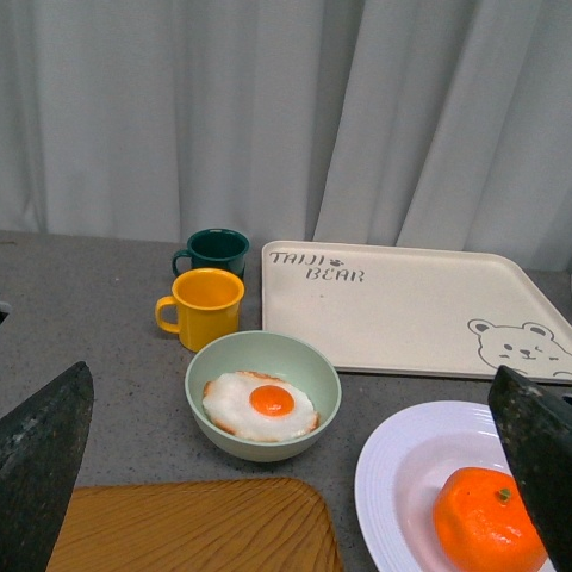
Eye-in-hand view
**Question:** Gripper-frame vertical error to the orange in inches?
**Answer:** down: 8.8

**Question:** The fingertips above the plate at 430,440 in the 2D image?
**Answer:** yes

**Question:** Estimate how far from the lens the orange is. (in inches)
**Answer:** 12.3

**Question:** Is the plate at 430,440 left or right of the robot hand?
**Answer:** right

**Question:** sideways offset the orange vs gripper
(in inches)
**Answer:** right: 5.9

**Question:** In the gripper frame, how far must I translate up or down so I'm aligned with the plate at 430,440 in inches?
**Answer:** down: 9.8

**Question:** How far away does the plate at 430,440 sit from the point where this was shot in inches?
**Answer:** 16.2

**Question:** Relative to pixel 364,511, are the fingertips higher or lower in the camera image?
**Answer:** higher

